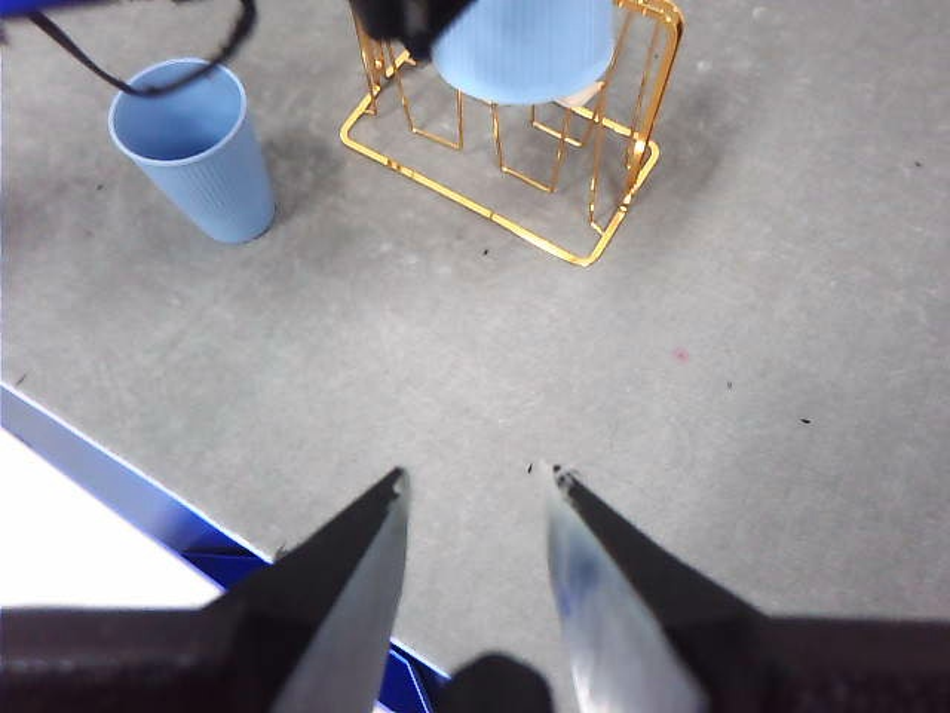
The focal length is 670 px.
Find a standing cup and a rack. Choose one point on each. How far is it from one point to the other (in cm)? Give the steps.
Standing cup: pixel (193, 140), depth ~ 46.3 cm
Rack: pixel (590, 262), depth ~ 48.8 cm
Gap across the image ~ 28.8 cm
Depth gap = 48.8 - 46.3 = 2.5 cm
Total distance = sqrt(gap across the image**2 + depth gap**2) = sqrt(28.8**2 + 2.5**2) = 28.9 cm
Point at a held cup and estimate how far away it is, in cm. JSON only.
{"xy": [521, 45], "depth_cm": 30.3}
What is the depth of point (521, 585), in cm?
40.5
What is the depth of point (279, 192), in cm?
51.1
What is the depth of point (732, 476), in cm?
43.1
